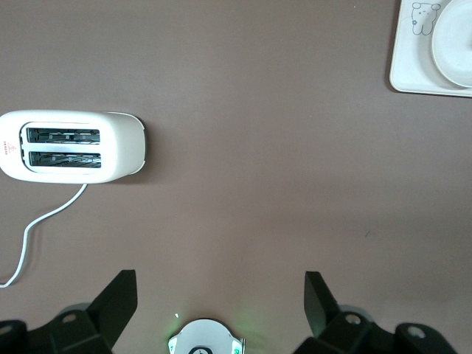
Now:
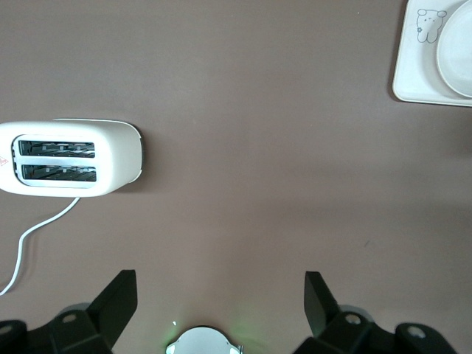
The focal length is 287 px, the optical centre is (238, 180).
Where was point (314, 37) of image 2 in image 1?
[312, 31]
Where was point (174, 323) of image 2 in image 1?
[176, 315]
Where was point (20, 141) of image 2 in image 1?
[28, 129]
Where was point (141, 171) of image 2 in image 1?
[144, 162]
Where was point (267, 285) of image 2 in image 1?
[269, 277]
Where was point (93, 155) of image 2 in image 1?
[98, 143]
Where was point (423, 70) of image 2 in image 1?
[419, 61]
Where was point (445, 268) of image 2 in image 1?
[446, 259]
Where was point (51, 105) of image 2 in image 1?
[57, 99]
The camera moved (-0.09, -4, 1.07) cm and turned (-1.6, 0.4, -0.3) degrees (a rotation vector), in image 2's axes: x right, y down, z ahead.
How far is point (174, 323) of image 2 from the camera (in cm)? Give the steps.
In image 1: (176, 315)
Lens distortion: small
With the camera's turn undone = (176, 315) rotated by (1.6, -0.4, 0.3) degrees = (174, 305)
Disparity in y = 305 - 323 = -18 px
Pixels from centre = 305 - 180 = 125 px
Depth = (focal length * move down - pixels from centre * move ahead) / disparity = (287 * (-4) - 125 * 1.07) / (-18) = (-1148 - 133.75) / (-18) = -1281.75 / (-18) = 71.2 cm
